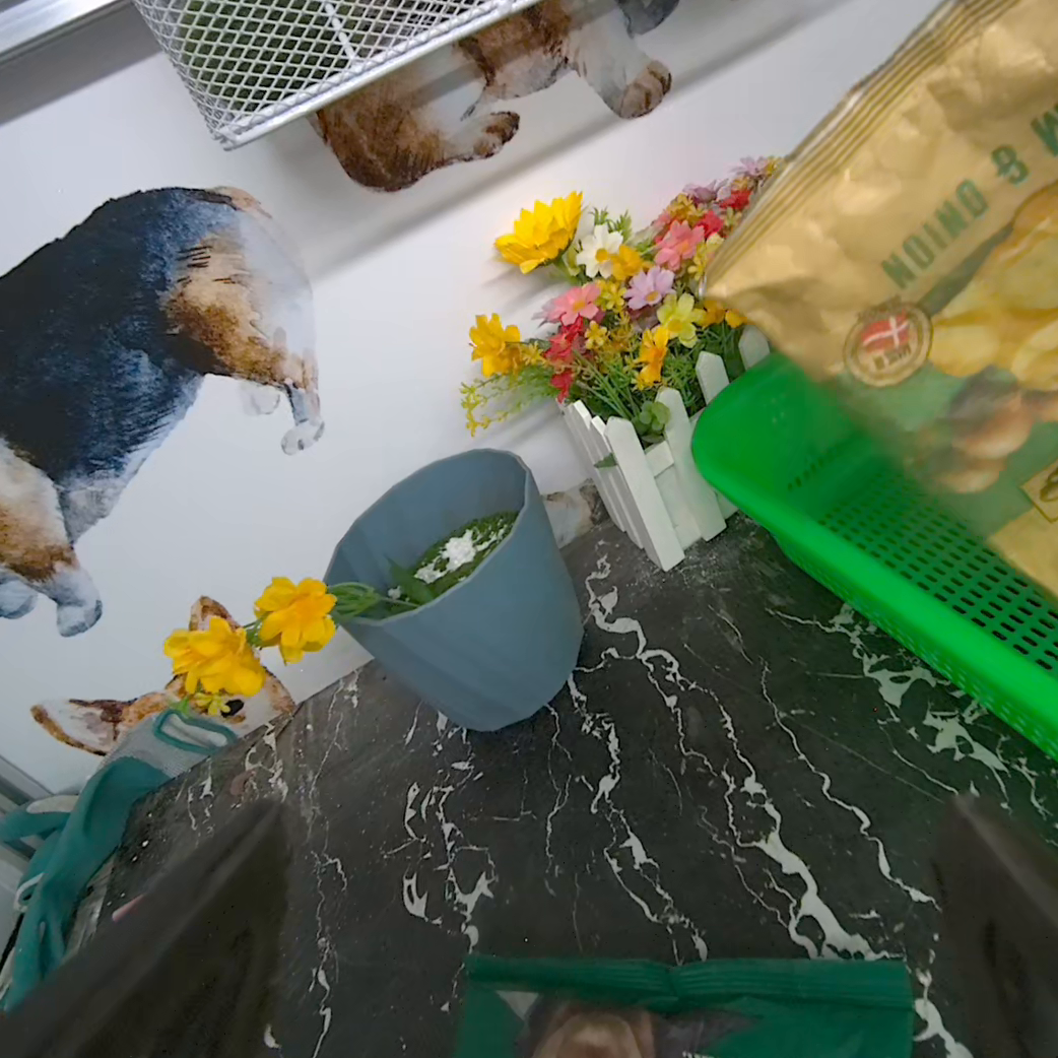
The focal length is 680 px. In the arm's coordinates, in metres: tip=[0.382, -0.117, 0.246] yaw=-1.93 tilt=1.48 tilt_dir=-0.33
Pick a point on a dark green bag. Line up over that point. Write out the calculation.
Dark green bag: at (680, 1015)
Where the gripper would land: below the image
Gap right in the image ≈ -0.055 m
Gap up in the image ≈ 0.062 m
Image right, in the arm's axes = (cos(yaw), sin(yaw)) = (cos(-1.93), sin(-1.93)) = (-0.352, -0.936)
Image up, in the arm's axes = (-sin(yaw), cos(yaw)) = (0.936, -0.352)
Move = gap right × image right + gap up × image up = -0.055 × (-0.352, -0.936) + 0.062 × (0.936, -0.352) = (0.077, 0.030) m
New position = tip + move = (0.382, -0.117) + (0.077, 0.030) = (0.459, -0.087) m
Distance to move = √(0.077² + 0.030²) = 0.083 m
Lined up to begin with (within 0.02 m)? 0.083 ≥ 0.02, so no
